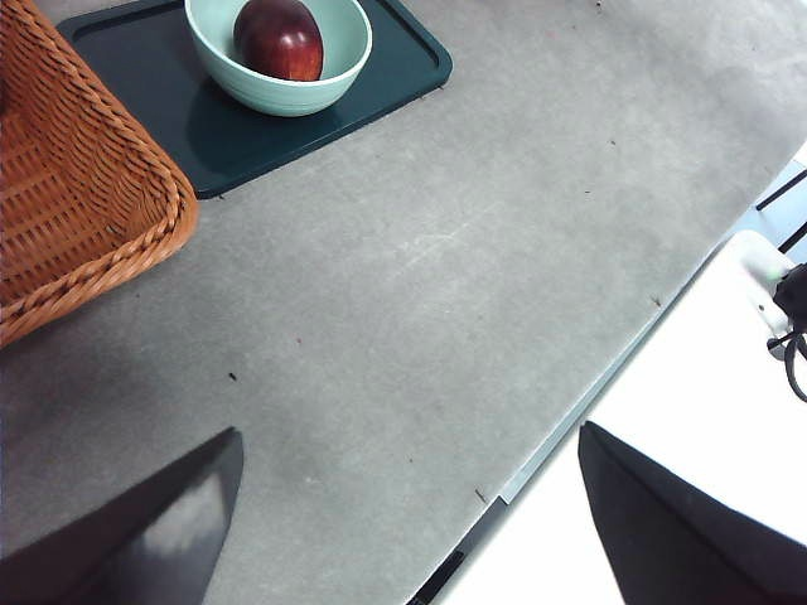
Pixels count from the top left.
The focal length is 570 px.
**Question:** What distance lies between the bowl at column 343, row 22 and the tips of the gripper?
[A] 21.2 cm [B] 12.0 cm [C] 6.7 cm [D] 37.6 cm
**Answer:** [D]

